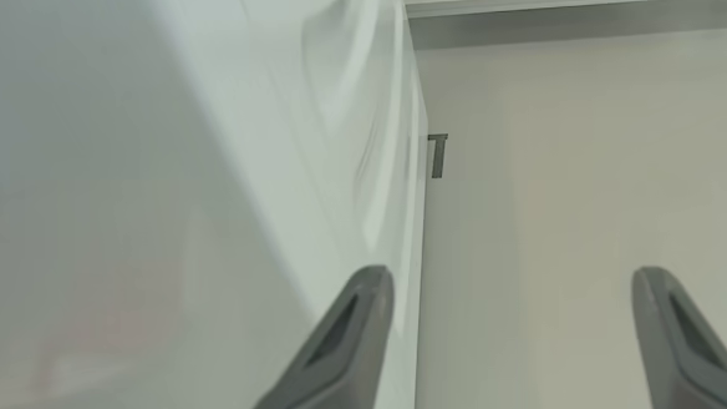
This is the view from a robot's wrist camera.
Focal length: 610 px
How far does the camera sit from the spot at pixel (390, 81) (inches)? Round it. Answer in JSON.
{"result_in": 21}
Say whether the spot at pixel (16, 222) is located less than 6 inches from the camera that shot this. Answer in JSON.
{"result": false}
Which would the camera see as farther away: the spot at pixel (41, 255) or the spot at pixel (695, 130)? Answer in JSON.
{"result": "spot at pixel (695, 130)"}
Could you estimate how far the spot at pixel (49, 221) is from the camera (inches)? Round it. Answer in JSON.
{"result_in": 10}
Find the depth of the spot at pixel (213, 173). In inches, please. Round it. Answer in JSON.
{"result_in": 9}
Say how far the spot at pixel (213, 173) is from the spot at pixel (49, 221). In inches, please. Round it. Answer in JSON.
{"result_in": 3}
What distance separates the spot at pixel (204, 213) from the camera (inches)? Round it. Answer in JSON.
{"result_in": 10}
